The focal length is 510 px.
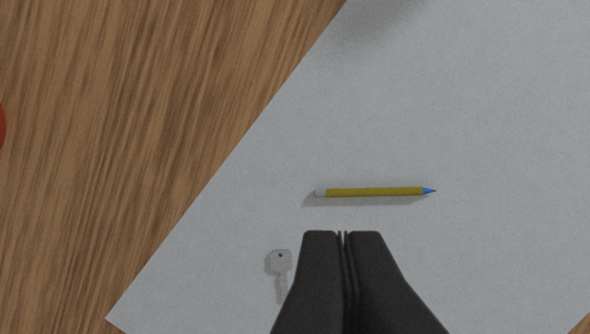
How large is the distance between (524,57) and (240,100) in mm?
234

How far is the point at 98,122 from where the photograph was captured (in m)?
0.439

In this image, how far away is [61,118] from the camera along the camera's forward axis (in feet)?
1.441

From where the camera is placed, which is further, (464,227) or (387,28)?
(464,227)

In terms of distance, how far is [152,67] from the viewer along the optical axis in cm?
42.6

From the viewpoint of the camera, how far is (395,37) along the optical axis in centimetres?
41.2

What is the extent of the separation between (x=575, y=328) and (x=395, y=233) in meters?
0.188

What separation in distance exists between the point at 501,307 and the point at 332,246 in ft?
1.301

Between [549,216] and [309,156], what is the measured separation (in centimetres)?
21.3

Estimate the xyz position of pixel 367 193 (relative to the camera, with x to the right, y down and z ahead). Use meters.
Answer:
(0.061, 0.022, 0.434)

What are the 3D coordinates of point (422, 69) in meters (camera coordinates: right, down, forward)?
(0.104, -0.079, 0.417)

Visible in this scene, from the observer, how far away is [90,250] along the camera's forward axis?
46.6 centimetres

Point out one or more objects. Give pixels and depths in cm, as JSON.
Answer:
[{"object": "pen", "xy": [371, 192], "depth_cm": 43.4}, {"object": "key", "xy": [282, 267], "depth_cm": 45.7}]

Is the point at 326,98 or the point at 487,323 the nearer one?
the point at 326,98

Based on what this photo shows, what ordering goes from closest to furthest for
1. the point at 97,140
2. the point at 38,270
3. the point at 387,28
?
the point at 387,28, the point at 97,140, the point at 38,270

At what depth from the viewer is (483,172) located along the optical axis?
1.424ft

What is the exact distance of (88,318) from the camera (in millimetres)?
481

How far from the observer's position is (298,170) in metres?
0.440
